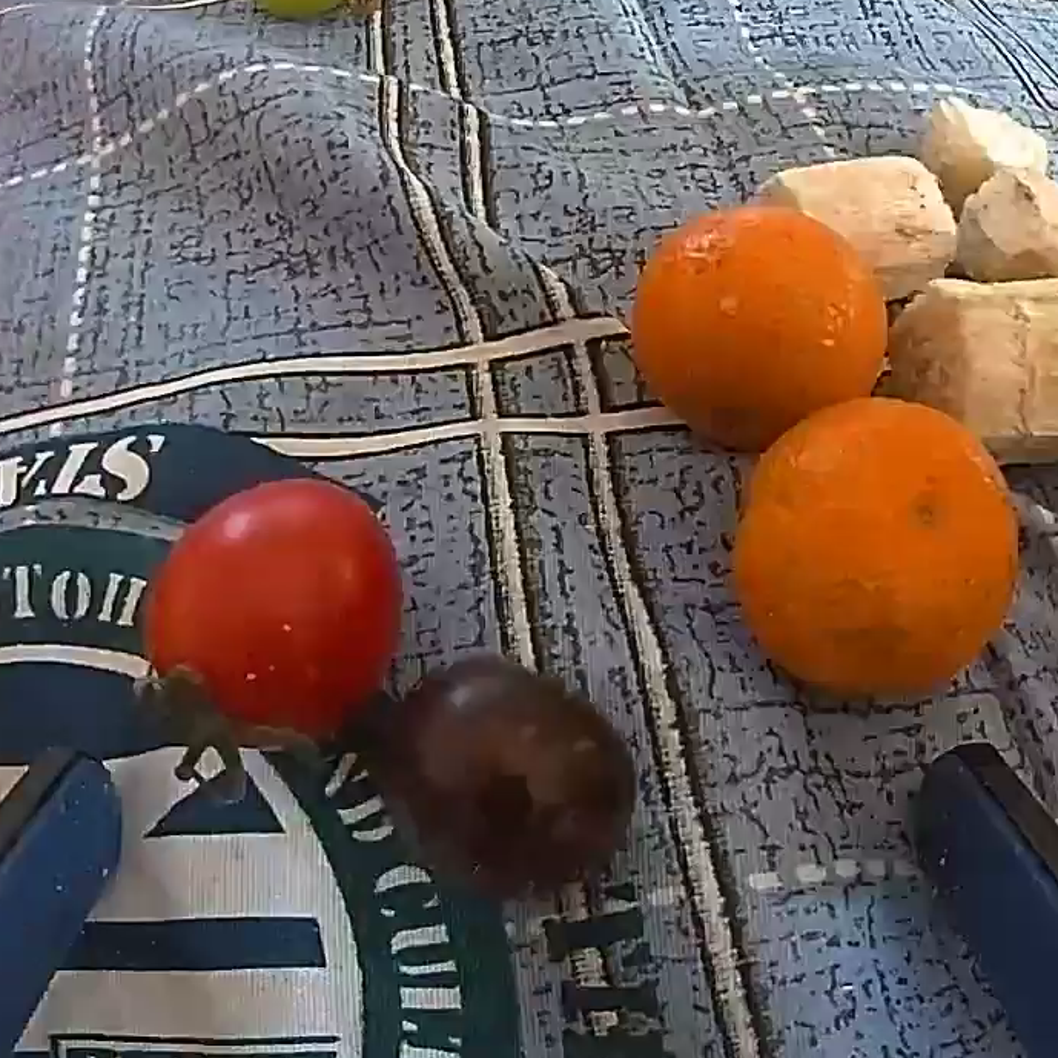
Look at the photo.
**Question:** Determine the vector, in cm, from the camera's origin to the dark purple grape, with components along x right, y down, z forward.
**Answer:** (0.0, 3.0, 9.4)

